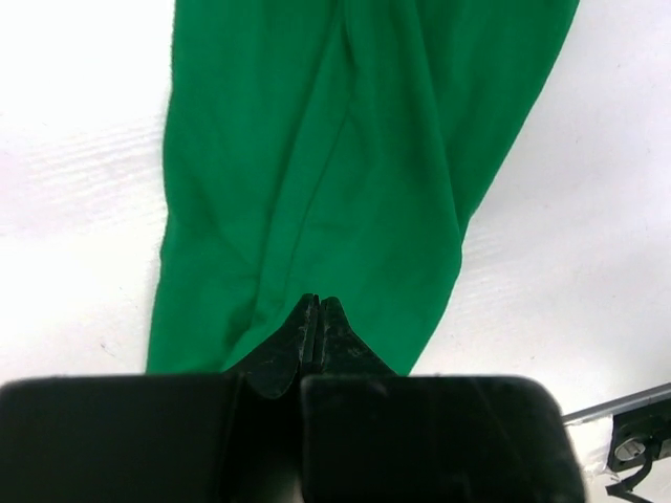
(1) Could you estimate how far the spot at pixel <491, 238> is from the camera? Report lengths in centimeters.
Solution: 23.7
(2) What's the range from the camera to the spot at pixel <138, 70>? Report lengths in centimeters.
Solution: 16.8
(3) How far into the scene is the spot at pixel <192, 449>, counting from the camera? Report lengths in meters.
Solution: 0.031
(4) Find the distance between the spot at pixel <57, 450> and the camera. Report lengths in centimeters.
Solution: 3.1
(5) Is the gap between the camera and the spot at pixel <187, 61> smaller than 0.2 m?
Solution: Yes
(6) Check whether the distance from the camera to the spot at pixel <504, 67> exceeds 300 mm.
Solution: No
